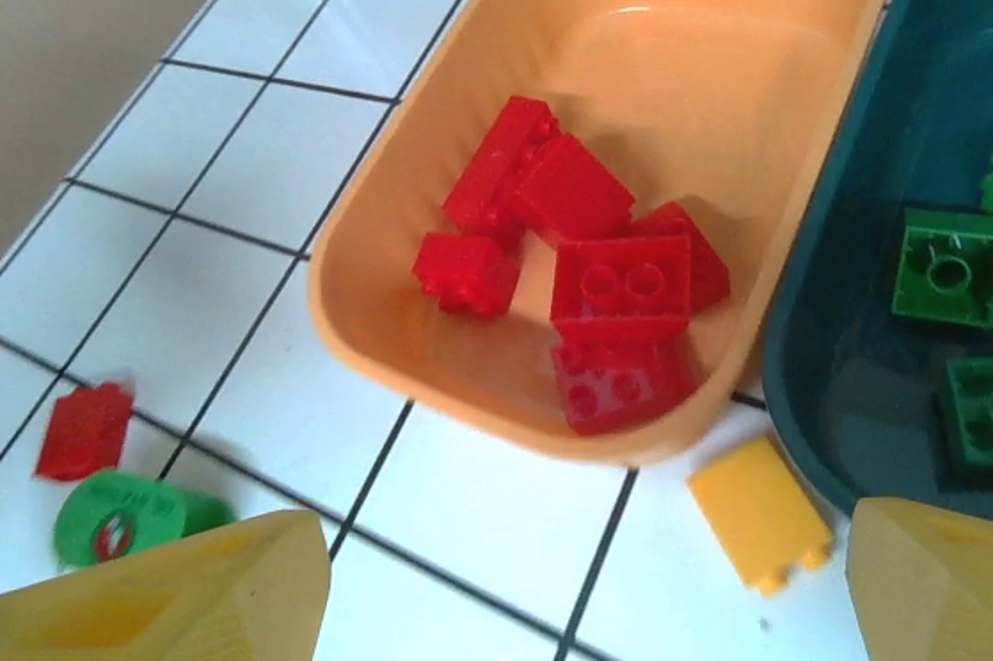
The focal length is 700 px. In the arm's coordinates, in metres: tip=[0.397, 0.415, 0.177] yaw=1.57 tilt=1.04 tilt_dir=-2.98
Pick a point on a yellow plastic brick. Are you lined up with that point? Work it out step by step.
Yellow plastic brick: pixel (771, 530)
Going straight down, the gripper lands at: (718, 645)
Gap right in the picture: about 0.022 m
Gap up in the picture: about 0.031 m
Picture right, in the arm's axes = (cos(yaw), sin(yaw)) = (cos(1.57), sin(1.57)) = (0.001, 1.000)
Picture up, in the arm's axes = (-sin(yaw), cos(yaw)) = (-1.000, 0.001)
Move = gap right * picture right + gap up * picture up = 0.022 * (0.001, 1.000) + 0.031 * (-1.000, 0.001) = (-0.031, 0.022) m
New position = tip + move = (0.397, 0.415) + (-0.031, 0.022) = (0.366, 0.437) m
Distance to move = sqrt((-0.031)^2 + 0.022^2) = 0.038 m
Lined up (within 0.02 m)? 0.038 >= 0.02, so no
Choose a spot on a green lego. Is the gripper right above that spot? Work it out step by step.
Green lego: pixel (956, 254)
Going straight down, the gripper lands at: (718, 645)
Gap right in the picture: about 0.096 m
Gap up in the picture: about 0.112 m
Picture right, in the arm's axes = (cos(yaw), sin(yaw)) = (cos(1.57), sin(1.57)) = (0.001, 1.000)
Picture up, in the arm's axes = (-sin(yaw), cos(yaw)) = (-1.000, 0.001)
Move = gap right * picture right + gap up * picture up = 0.096 * (0.001, 1.000) + 0.112 * (-1.000, 0.001) = (-0.112, 0.096) m
New position = tip + move = (0.397, 0.415) + (-0.112, 0.096) = (0.285, 0.511) m
Distance to move = sqrt((-0.112)^2 + 0.096^2) = 0.148 m
Lined up (within 0.02 m)? 0.148 >= 0.02, so no
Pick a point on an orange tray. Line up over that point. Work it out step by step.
Orange tray: pixel (688, 20)
Going straight down, the gripper lands at: (718, 645)
Gap right in the picture: about 0.021 m (measured in the arm's xy plane; from this camera angle, the point appears left of the landing spot)
Gap up in the picture: about 0.270 m
Picture right, in the arm's axes = (cos(yaw), sin(yaw)) = (cos(1.57), sin(1.57)) = (0.001, 1.000)
Picture up, in the arm's axes = (-sin(yaw), cos(yaw)) = (-1.000, 0.001)
Move = gap right * picture right + gap up * picture up = 0.021 * (0.001, 1.000) + 0.270 * (-1.000, 0.001) = (-0.270, 0.021) m
New position = tip + move = (0.397, 0.415) + (-0.270, 0.021) = (0.127, 0.436) m
Distance to move = sqrt((-0.270)^2 + 0.021^2) = 0.271 m
Already lined up (within 0.02 m)? 0.271 >= 0.02, so no
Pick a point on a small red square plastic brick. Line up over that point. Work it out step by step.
Small red square plastic brick: pixel (468, 272)
Going straight down, the gripper lands at: (718, 645)
Gap right in the picture: about -0.077 m
Gap up in the picture: about 0.130 m
Picture right, in the arm's axes = (cos(yaw), sin(yaw)) = (cos(1.57), sin(1.57)) = (0.001, 1.000)
Picture up, in the arm's axes = (-sin(yaw), cos(yaw)) = (-1.000, 0.001)
Move = gap right * picture right + gap up * picture up = -0.077 * (0.001, 1.000) + 0.130 * (-1.000, 0.001) = (-0.130, -0.077) m
New position = tip + move = (0.397, 0.415) + (-0.130, -0.077) = (0.267, 0.338) m
Distance to move = sqrt((-0.130)^2 + (-0.077)^2) = 0.151 m
Already lined up (within 0.02 m)? 0.151 >= 0.02, so no
